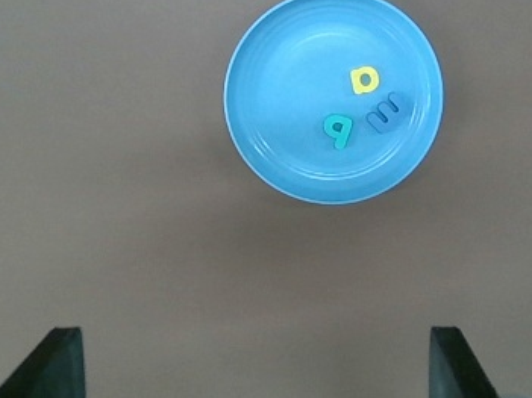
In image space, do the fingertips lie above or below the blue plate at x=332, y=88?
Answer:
Below
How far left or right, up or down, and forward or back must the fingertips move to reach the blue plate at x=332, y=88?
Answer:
Right by 1.7 inches, up by 2.2 inches, forward by 15.2 inches
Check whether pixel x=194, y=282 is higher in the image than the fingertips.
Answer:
Yes
